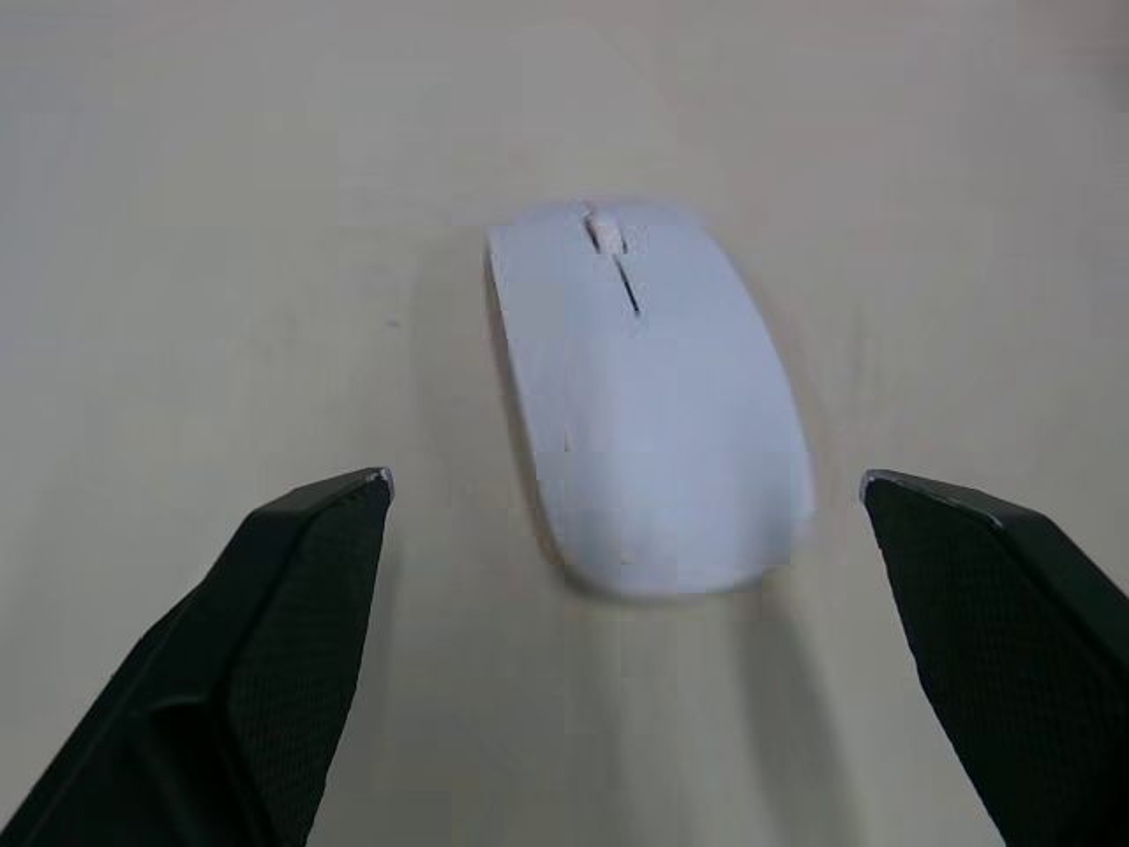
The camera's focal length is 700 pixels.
The small white mouse at x=672, y=466: how wide in centimetres? Digits only.
Answer: 5.4
What distance separates the small white mouse at x=672, y=466 from the camera in centimetres? Digits only.
Answer: 12.7
